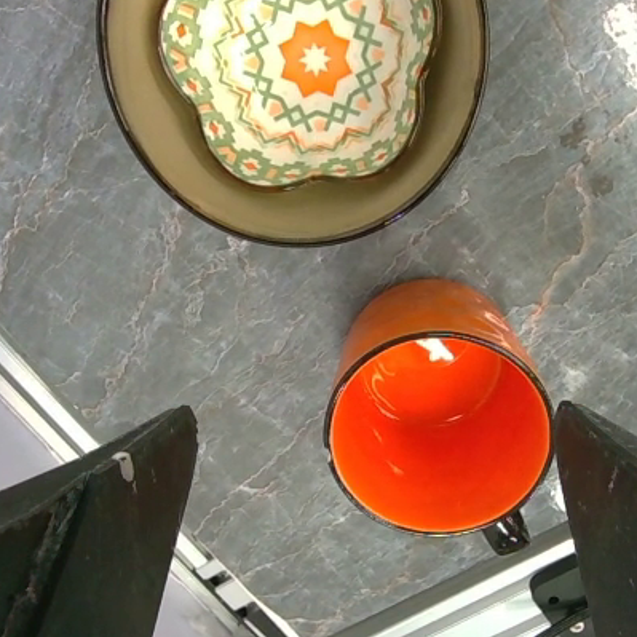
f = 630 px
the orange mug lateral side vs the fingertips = right
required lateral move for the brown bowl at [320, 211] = left
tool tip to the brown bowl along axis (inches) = 4.2
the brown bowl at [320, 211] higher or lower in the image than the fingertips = higher
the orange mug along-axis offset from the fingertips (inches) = 3.7
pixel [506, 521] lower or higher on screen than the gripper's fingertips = lower
